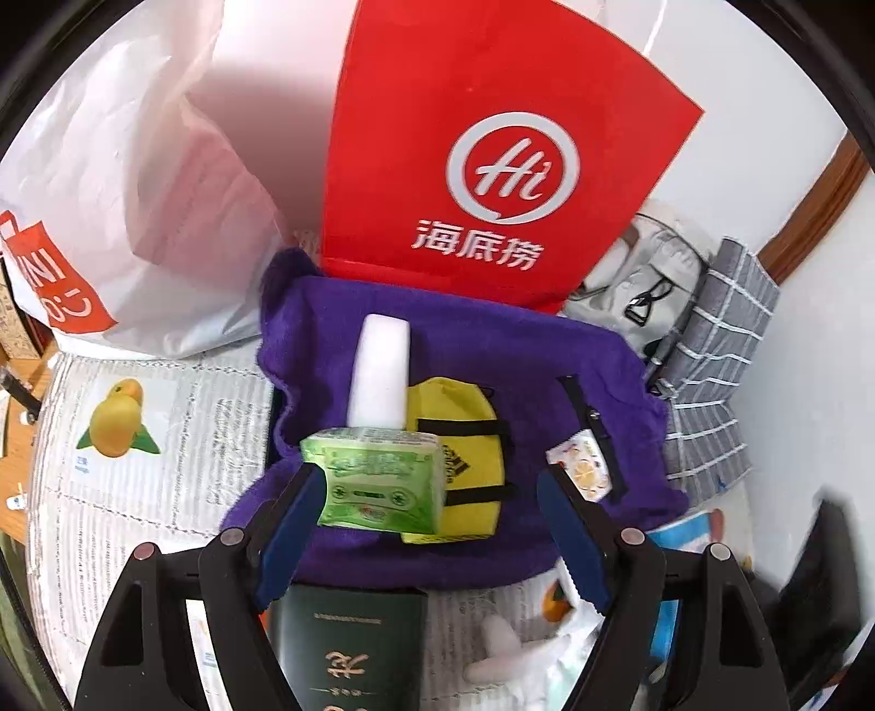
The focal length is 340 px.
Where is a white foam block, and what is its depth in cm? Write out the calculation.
Position in the image: (378, 391)
Edge pixels: (353, 369), (408, 373)
Size in pixels = sqrt((408 - 353)^2 + (373 - 369)^2) = 55 px
Physical size ≈ 3.3 cm
Distance from the camera = focal length * physical size / size in pixels = 340 * 3.3 / 55 = 20.4 cm
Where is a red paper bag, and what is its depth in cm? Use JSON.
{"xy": [499, 137], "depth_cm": 15.4}
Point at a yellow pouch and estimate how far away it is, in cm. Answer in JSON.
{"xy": [454, 411], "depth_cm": 22.8}
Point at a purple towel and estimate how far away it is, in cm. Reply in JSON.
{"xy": [514, 351], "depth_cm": 30.5}
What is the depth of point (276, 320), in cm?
21.9
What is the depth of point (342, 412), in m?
0.222
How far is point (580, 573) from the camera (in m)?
0.073
